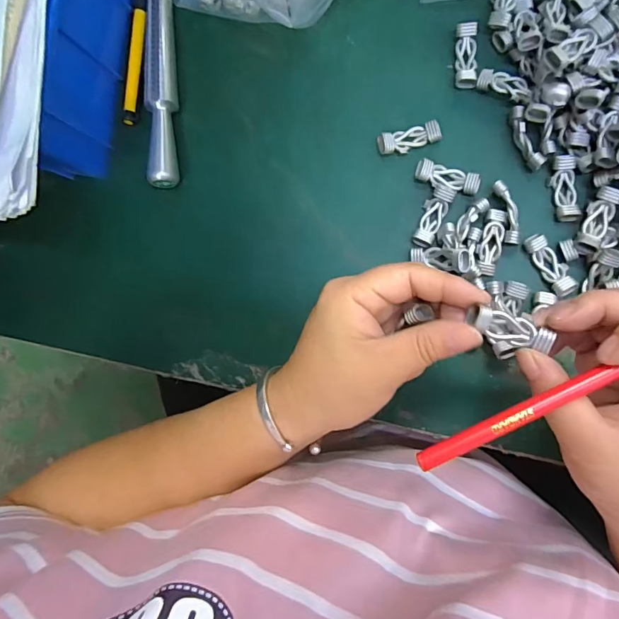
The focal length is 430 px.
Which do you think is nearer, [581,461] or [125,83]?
[581,461]

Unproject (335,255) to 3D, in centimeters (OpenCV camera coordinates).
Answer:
(2.0, -4.1, 31.5)

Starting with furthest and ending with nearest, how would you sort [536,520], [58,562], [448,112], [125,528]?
[448,112]
[536,520]
[125,528]
[58,562]

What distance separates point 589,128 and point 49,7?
0.35 m

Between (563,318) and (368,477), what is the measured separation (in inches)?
5.72

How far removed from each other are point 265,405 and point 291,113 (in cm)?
22.3

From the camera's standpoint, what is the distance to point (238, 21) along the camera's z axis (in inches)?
13.05

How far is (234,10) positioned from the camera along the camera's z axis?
32.7 cm

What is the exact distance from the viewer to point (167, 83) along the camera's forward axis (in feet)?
1.08

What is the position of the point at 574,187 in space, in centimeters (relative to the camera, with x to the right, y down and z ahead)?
(18.7, -8.6, 28.3)

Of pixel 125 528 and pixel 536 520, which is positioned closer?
pixel 125 528

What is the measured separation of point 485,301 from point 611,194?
14.4 centimetres

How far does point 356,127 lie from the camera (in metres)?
0.32

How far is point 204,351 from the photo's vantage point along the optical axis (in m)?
0.34

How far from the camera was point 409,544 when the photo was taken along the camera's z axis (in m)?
0.23

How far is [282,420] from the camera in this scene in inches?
9.20

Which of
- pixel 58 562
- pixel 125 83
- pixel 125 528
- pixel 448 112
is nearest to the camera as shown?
pixel 58 562

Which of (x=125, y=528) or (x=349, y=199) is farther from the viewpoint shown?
(x=349, y=199)

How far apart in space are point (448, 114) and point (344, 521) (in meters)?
0.28

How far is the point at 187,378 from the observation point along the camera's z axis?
0.35 m

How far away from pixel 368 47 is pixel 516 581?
0.35 metres

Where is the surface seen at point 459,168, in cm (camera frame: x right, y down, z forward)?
(11.0, -10.4, 30.0)

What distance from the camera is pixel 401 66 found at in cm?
31.2
